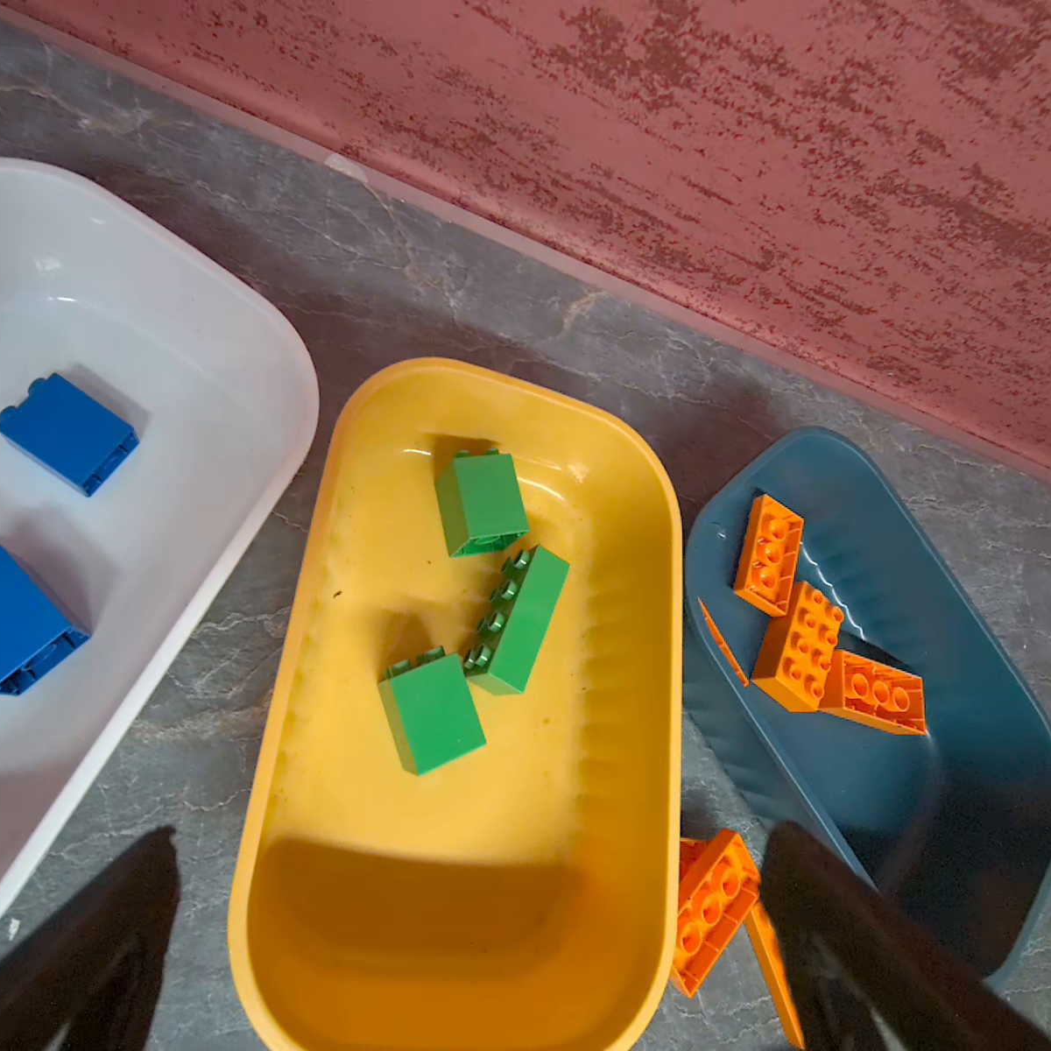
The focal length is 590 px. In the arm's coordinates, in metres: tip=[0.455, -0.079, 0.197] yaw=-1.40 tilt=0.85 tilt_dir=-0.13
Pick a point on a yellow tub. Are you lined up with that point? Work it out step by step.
Yellow tub: pixel (668, 563)
Going straight down, the gripper lands at: (330, 788)
Error right in the picture ≈ 0.139 m
Error up in the picture ≈ 0.090 m
Picture right, in the arm's axes = (cos(yaw), sin(yaw)) = (cos(-1.40), sin(-1.40)) = (0.170, -0.985)
Picture up, in the arm's axes = (-sin(yaw), cos(yaw)) = (0.985, 0.170)
Move = error right * picture right + error up * picture up = 0.139 * (0.170, -0.985) + 0.090 * (0.985, 0.170) = (0.112, -0.122) m
Goal = tip + move = (0.455, -0.079) + (0.112, -0.122) = (0.567, -0.201) m
Distance to move = sqrt(0.112^2 + (-0.122)^2) = 0.166 m
Lined up (within 0.02 m)? 0.166 >= 0.02, so no
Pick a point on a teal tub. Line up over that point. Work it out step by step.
Teal tub: pixel (983, 820)
Going straight down, the gripper lands at: (330, 788)
Error right in the picture ≈ 0.362 m
Error up in the picture ≈ -0.023 m
Picture right, in the arm's axes = (cos(yaw), sin(yaw)) = (cos(-1.40), sin(-1.40)) = (0.170, -0.985)
Picture up, in the arm's axes = (-sin(yaw), cos(yaw)) = (0.985, 0.170)
Move = error right * picture right + error up * picture up = 0.362 * (0.170, -0.985) + (-0.023) * (0.985, 0.170) = (0.039, -0.360) m
Goal = tip + move = (0.455, -0.079) + (0.039, -0.360) = (0.494, -0.439) m
Distance to move = sqrt(0.039^2 + (-0.360)^2) = 0.362 m
Lined up before the move (within 0.02 m)? 0.362 >= 0.02, so no
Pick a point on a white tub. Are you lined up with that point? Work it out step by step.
White tub: pixel (200, 300)
Going straight down, the gripper lands at: (330, 788)
Error right in the picture ≈ -0.072 m
Error up in the picture ≈ 0.181 m
Picture right, in the arm's axes = (cos(yaw), sin(yaw)) = (cos(-1.40), sin(-1.40)) = (0.170, -0.985)
Picture up, in the arm's axes = (-sin(yaw), cos(yaw)) = (0.985, 0.170)
Move = error right * picture right + error up * picture up = -0.072 * (0.170, -0.985) + 0.181 * (0.985, 0.170) = (0.166, 0.102) m
Goal = tip + move = (0.455, -0.079) + (0.166, 0.102) = (0.621, 0.023) m
Distance to move = sqrt(0.166^2 + 0.102^2) = 0.195 m
Lined up (within 0.02 m)? 0.195 >= 0.02, so no
